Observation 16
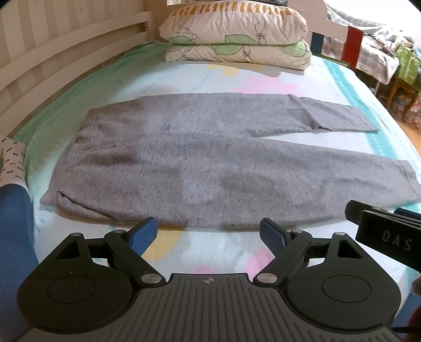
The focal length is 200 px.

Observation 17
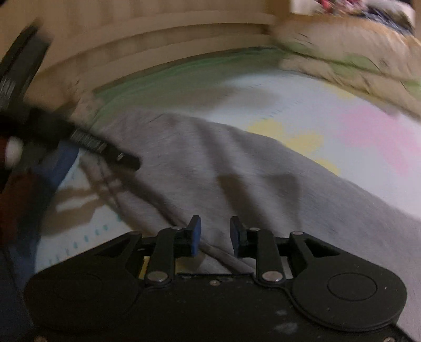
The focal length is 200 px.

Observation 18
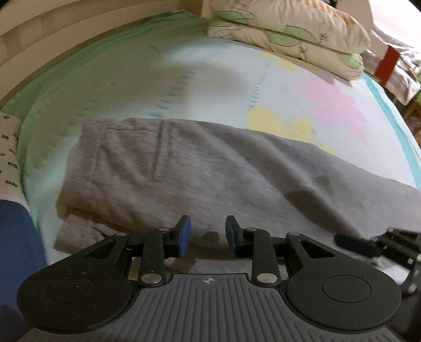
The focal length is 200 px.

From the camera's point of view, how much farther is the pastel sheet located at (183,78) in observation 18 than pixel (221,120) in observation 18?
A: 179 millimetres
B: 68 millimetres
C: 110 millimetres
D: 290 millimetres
B
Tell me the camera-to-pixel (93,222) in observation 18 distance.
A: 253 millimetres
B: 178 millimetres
B
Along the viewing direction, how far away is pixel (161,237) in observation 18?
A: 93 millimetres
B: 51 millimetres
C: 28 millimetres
A
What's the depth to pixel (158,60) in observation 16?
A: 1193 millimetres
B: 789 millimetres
B
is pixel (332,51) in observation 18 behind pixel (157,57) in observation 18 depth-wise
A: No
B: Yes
B
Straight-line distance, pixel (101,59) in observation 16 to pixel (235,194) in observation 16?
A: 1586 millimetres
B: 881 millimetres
B
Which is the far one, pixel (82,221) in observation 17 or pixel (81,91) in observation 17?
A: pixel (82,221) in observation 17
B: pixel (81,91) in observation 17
B
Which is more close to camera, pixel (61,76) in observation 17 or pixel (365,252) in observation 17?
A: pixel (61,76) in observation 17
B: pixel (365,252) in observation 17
B
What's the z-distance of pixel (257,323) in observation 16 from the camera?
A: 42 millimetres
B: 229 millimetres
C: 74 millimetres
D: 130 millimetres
A
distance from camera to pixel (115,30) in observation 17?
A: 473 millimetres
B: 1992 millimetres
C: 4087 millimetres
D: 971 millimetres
A
